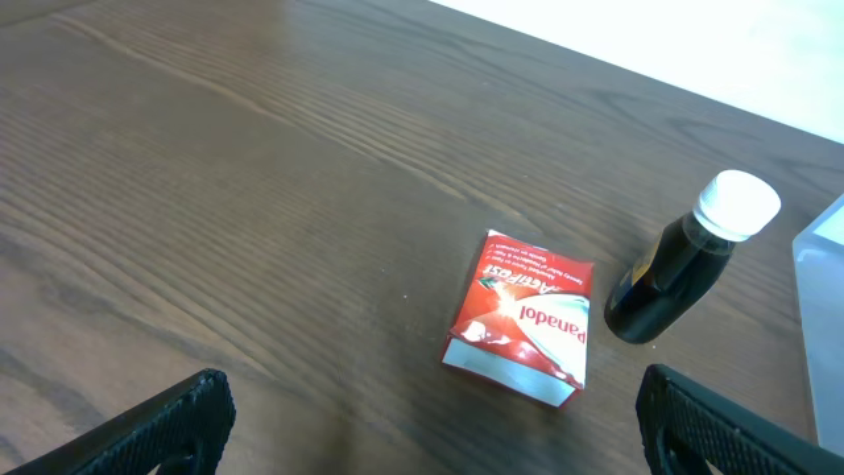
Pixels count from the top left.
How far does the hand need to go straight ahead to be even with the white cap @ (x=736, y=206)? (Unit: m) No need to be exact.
approx. 0.11 meters

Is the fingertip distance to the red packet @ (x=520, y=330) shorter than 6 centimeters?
no

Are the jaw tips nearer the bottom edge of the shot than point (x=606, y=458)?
no

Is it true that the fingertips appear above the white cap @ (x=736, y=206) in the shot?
no

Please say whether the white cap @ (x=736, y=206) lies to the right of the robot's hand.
yes

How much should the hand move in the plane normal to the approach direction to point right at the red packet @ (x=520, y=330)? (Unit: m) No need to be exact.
right: 0.05 meters, then down: 0.07 meters

